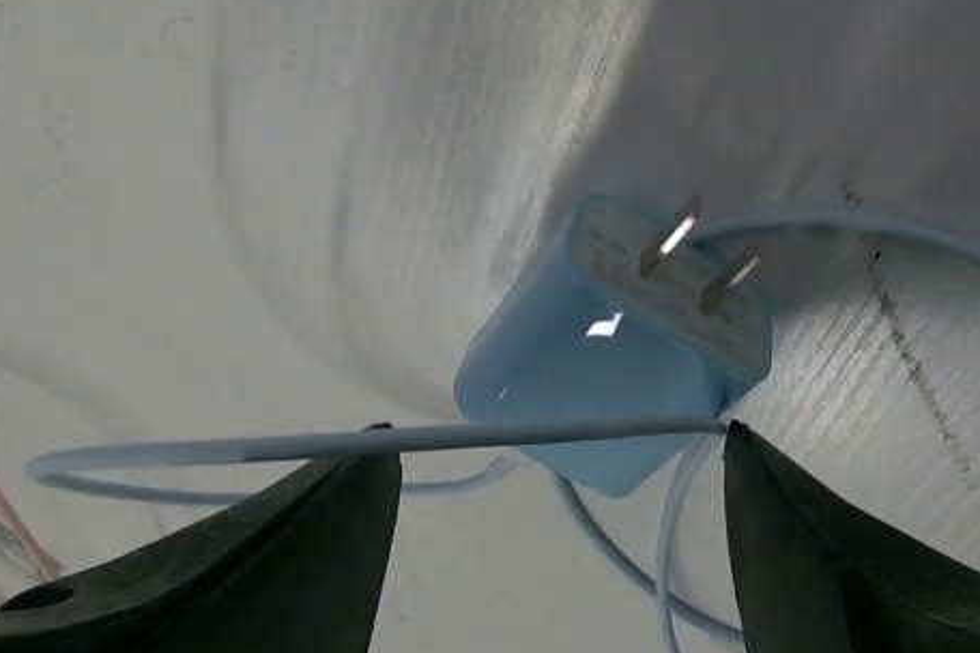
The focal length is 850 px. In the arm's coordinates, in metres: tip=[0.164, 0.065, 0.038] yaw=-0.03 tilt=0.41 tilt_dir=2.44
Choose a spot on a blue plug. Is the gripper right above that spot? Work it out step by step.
Blue plug: pixel (626, 323)
Going straight down, the gripper lands at: (560, 448)
Error right in the image ≈ 0.011 m
Error up in the image ≈ 0.029 m
Image right, in the arm's axes = (cos(yaw), sin(yaw)) = (cos(-0.03), sin(-0.03)) = (1.000, -0.030)
Image up, in the arm's axes = (-sin(yaw), cos(yaw)) = (0.030, 1.000)
Move = error right · image right + error up · image up = 0.011 · (1.000, -0.030) + 0.029 · (0.030, 1.000) = (0.012, 0.029) m
Target = tip + move = (0.164, 0.065) + (0.012, 0.029) = (0.176, 0.094) m
Length of the move = √(0.012² + 0.029²) = 0.031 m
Lined up (within 0.02 m)? 0.031 ≥ 0.02, so no
